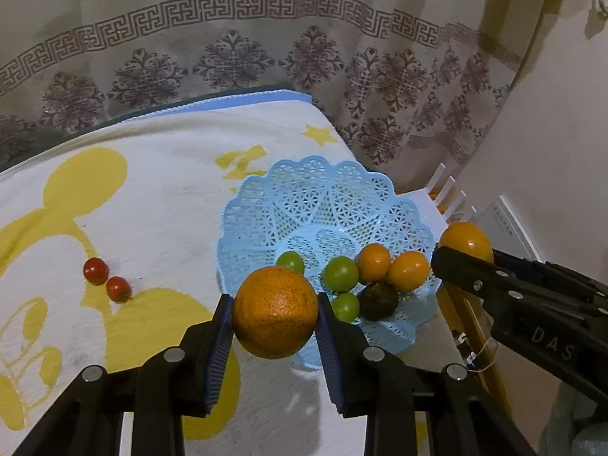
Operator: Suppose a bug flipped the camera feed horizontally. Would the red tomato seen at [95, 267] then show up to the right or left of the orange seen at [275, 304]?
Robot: Right.
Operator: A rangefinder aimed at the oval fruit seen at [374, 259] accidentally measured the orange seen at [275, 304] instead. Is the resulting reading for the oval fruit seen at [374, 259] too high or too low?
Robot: Too low.
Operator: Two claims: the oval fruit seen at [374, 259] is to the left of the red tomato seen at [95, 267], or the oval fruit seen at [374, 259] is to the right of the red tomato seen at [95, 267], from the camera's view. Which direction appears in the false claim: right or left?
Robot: Left.
